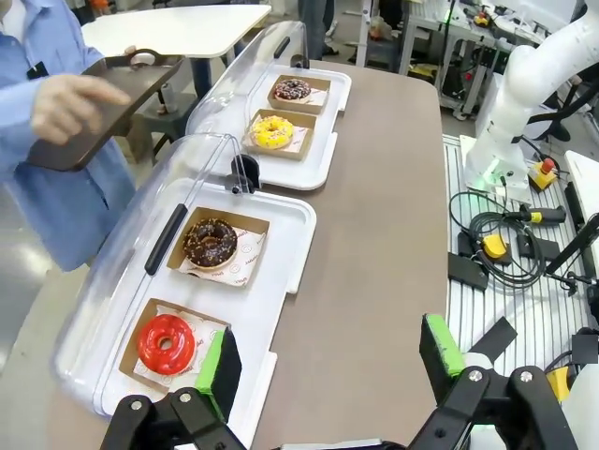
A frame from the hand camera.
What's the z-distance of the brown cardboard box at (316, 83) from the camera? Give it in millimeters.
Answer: Depth: 852 mm.
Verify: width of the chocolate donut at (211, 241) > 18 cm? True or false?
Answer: false
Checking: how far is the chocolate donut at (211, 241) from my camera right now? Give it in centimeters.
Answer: That's 56.3 cm.
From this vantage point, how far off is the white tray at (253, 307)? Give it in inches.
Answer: 20.5 in from the camera.
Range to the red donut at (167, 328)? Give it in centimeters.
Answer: Somewhere near 46.7 cm.
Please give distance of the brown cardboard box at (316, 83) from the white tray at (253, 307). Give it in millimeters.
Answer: approx 620 mm
